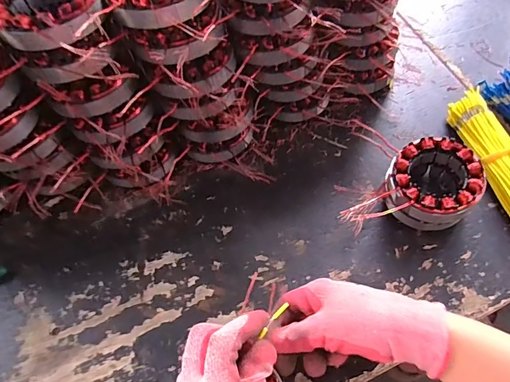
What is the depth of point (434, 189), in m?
0.374
